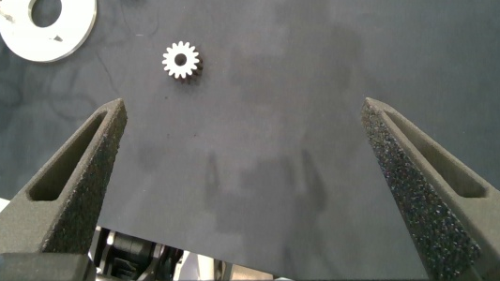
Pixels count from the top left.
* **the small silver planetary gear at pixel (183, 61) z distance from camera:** 35.2 centimeters
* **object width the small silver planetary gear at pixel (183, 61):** 3.8 centimeters
